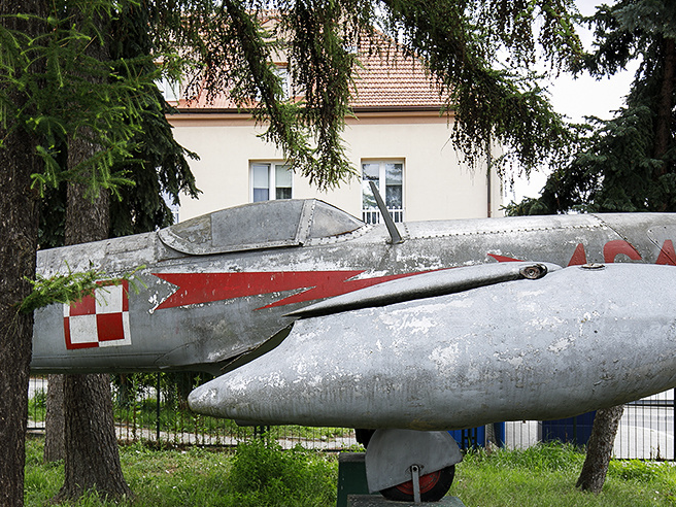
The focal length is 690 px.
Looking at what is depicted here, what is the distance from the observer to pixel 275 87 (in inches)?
333

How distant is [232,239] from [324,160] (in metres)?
3.97

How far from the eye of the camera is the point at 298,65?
8682 mm

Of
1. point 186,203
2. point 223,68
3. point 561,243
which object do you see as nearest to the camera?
point 561,243

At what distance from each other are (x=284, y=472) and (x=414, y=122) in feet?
45.4

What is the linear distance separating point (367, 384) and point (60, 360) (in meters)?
2.66

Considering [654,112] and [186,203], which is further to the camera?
[186,203]

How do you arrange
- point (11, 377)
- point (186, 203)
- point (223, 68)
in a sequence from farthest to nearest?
point (186, 203), point (223, 68), point (11, 377)

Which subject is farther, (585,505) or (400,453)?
(585,505)

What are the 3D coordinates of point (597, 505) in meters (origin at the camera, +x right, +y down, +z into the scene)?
(2.83, 2.78, 7.63)

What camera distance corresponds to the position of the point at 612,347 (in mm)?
3935

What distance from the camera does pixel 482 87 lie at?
7.65 meters

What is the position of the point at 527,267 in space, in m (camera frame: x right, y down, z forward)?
(1.15, 0.10, 4.40)

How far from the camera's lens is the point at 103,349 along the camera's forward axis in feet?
16.7

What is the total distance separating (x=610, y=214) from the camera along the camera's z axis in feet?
17.5

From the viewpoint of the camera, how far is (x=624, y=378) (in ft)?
13.0

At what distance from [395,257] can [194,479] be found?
4808 millimetres

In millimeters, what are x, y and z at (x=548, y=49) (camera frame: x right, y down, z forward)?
(2072, -2004, 7346)

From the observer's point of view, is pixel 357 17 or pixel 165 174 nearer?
pixel 357 17

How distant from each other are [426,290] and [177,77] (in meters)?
1.95

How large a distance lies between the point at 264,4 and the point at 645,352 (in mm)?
6036

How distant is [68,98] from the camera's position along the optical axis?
4027mm

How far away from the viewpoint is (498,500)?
7.71 m
